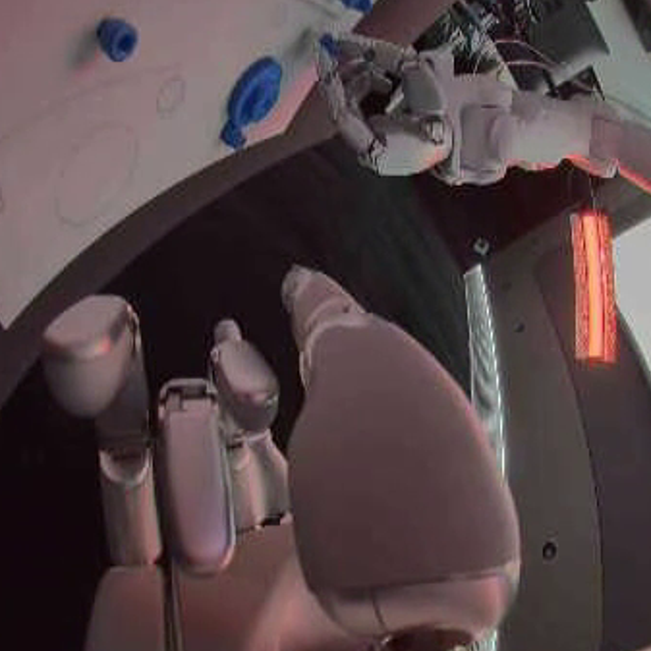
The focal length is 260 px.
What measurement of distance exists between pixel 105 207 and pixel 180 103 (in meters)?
0.082

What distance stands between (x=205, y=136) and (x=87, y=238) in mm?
125

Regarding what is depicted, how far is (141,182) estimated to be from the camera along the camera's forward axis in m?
0.169

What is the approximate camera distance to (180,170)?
0.209 meters

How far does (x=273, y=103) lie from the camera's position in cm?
22.5

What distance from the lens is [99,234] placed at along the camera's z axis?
15.5 centimetres

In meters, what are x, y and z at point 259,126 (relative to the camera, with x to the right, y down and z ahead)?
(-0.077, -0.201, 0.288)

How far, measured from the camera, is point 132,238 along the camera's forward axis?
230 mm

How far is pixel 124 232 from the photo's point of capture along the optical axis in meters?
0.214

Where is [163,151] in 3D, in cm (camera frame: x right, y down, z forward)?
(-12.3, -11.5, 16.7)

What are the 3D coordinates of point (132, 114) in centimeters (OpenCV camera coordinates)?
(-11.2, -10.8, 11.4)

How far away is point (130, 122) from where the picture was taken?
11.7 cm

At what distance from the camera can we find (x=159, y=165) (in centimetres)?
17.4

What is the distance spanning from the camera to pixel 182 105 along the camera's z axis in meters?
0.148
